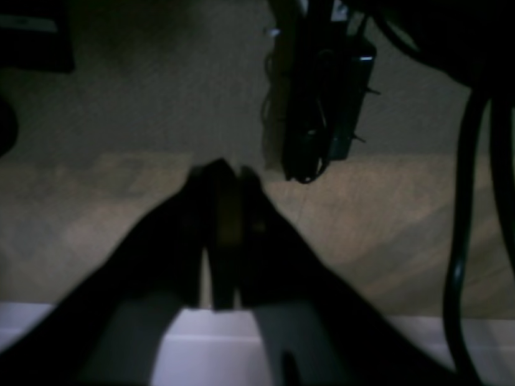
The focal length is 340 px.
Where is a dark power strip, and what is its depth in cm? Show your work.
Pixel: (326, 105)
Edge pixels: (291, 78), (370, 90)
Size in the image = √((370 − 291)² + (90 − 78)²) = 80 px
True size ≈ 12.8 cm
Distance from the camera = focal length × true size / size in the image = 340 × 12.8 / 80 = 54.4 cm
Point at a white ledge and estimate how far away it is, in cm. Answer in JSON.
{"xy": [208, 380], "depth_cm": 106.3}
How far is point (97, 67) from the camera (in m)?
0.582
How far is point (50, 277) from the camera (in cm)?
102.7
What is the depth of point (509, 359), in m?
1.115
